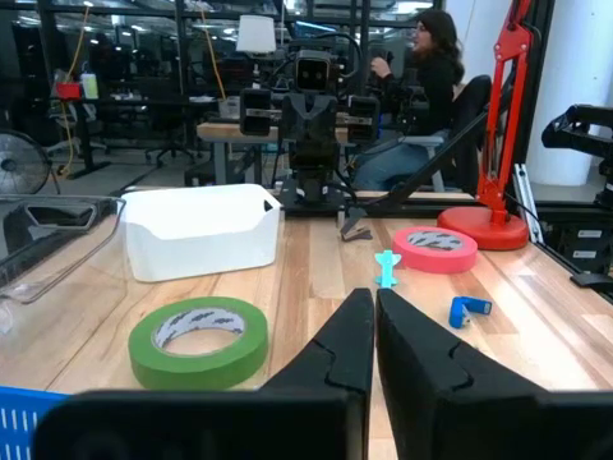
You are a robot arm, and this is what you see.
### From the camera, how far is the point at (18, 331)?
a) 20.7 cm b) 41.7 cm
b

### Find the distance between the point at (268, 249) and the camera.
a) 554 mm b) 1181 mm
a

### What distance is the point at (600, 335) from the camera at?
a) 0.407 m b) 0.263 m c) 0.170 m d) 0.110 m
a

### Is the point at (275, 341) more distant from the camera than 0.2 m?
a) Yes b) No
a

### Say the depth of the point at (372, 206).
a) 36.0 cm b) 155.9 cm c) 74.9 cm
c

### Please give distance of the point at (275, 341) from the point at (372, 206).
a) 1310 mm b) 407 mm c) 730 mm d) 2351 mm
b

